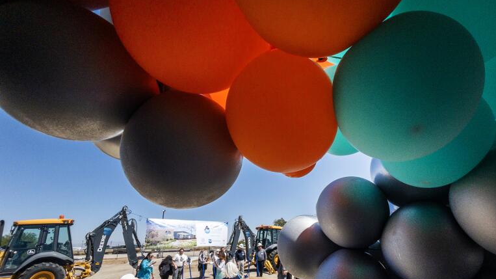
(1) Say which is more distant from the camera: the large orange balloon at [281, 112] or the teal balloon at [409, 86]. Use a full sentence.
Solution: Of the large orange balloon at [281, 112] and the teal balloon at [409, 86], the one sitting further away is the large orange balloon.
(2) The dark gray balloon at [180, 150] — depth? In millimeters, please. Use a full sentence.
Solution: The distance between the lens and the dark gray balloon at [180, 150] is 644 millimeters.
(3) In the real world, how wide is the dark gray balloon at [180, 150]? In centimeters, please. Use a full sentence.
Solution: Edge to edge, the dark gray balloon at [180, 150] spans 25.8 centimeters.
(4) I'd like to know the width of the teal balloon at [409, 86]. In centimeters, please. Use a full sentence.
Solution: The true width of the teal balloon at [409, 86] is 24.7 centimeters.
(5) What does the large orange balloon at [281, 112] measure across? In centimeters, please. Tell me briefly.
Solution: The large orange balloon at [281, 112] is roughly 25.8 centimeters across.
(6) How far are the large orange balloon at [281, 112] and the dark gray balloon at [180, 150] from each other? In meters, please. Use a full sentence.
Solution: The distance from the large orange balloon at [281, 112] to the dark gray balloon at [180, 150] is 0.229 meters.
